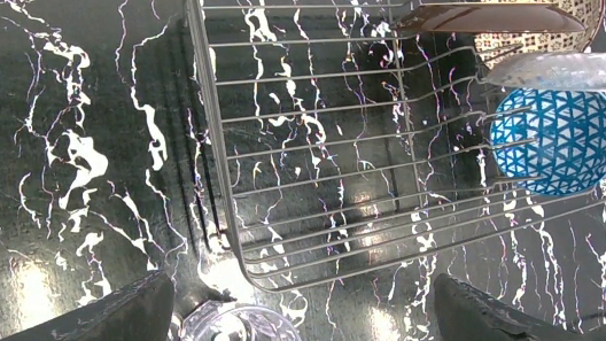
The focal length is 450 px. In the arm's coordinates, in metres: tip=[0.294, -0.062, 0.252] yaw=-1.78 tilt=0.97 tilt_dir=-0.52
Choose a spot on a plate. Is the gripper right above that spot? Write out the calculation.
Plate: pixel (584, 70)
Going straight down, the gripper lands at: (189, 255)
Error right in the picture ≈ 0.183 m
Error up in the picture ≈ 0.110 m
Picture right, in the arm's axes = (cos(yaw), sin(yaw)) = (cos(-1.78), sin(-1.78)) = (-0.208, -0.978)
Picture up, in the arm's axes = (-sin(yaw), cos(yaw)) = (0.978, -0.208)
Move = error right × picture right + error up × picture up = 0.183 × (-0.208, -0.978) + 0.110 × (0.978, -0.208) = (0.070, -0.202) m
New position = tip + move = (0.294, -0.062) + (0.070, -0.202) = (0.364, -0.264) m
Distance to move = √(0.070² + (-0.202)²) = 0.214 m
Lined up (within 0.02 m)? 0.214 ≥ 0.02, so no
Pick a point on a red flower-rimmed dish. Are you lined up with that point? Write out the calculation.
Red flower-rimmed dish: pixel (489, 21)
Going straight down, the gripper lands at: (189, 255)
Error right in the picture ≈ 0.194 m
Error up in the picture ≈ 0.178 m
Picture right, in the arm's axes = (cos(yaw), sin(yaw)) = (cos(-1.78), sin(-1.78)) = (-0.208, -0.978)
Picture up, in the arm's axes = (-sin(yaw), cos(yaw)) = (0.978, -0.208)
Move = error right × picture right + error up × picture up = 0.194 × (-0.208, -0.978) + 0.178 × (0.978, -0.208) = (0.134, -0.227) m
New position = tip + move = (0.294, -0.062) + (0.134, -0.227) = (0.428, -0.289) m
Distance to move = √(0.134² + (-0.227)²) = 0.264 m
Lined up (within 0.02 m)? 0.264 ≥ 0.02, so no
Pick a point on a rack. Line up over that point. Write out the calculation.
Rack: pixel (343, 149)
Going straight down, the gripper lands at: (189, 255)
Error right in the picture ≈ 0.142 m
Error up in the picture ≈ 0.100 m
Picture right, in the arm's axes = (cos(yaw), sin(yaw)) = (cos(-1.78), sin(-1.78)) = (-0.208, -0.978)
Picture up, in the arm's axes = (-sin(yaw), cos(yaw)) = (0.978, -0.208)
Move = error right × picture right + error up × picture up = 0.142 × (-0.208, -0.978) + 0.100 × (0.978, -0.208) = (0.068, -0.160) m
New position = tip + move = (0.294, -0.062) + (0.068, -0.160) = (0.362, -0.222) m
Distance to move = √(0.068² + (-0.160)²) = 0.174 m
Already lined up (within 0.02 m)? 0.174 ≥ 0.02, so no
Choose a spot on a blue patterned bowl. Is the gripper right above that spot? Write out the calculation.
Blue patterned bowl: pixel (557, 140)
Going straight down, the gripper lands at: (189, 255)
Error right in the picture ≈ 0.364 m
Error up in the picture ≈ 0.119 m
Picture right, in the arm's axes = (cos(yaw), sin(yaw)) = (cos(-1.78), sin(-1.78)) = (-0.208, -0.978)
Picture up, in the arm's axes = (-sin(yaw), cos(yaw)) = (0.978, -0.208)
Move = error right × picture right + error up × picture up = 0.364 × (-0.208, -0.978) + 0.119 × (0.978, -0.208) = (0.041, -0.381) m
New position = tip + move = (0.294, -0.062) + (0.041, -0.381) = (0.335, -0.443) m
Distance to move = √(0.041² + (-0.381)²) = 0.383 m
Lined up (within 0.02 m)? 0.383 ≥ 0.02, so no
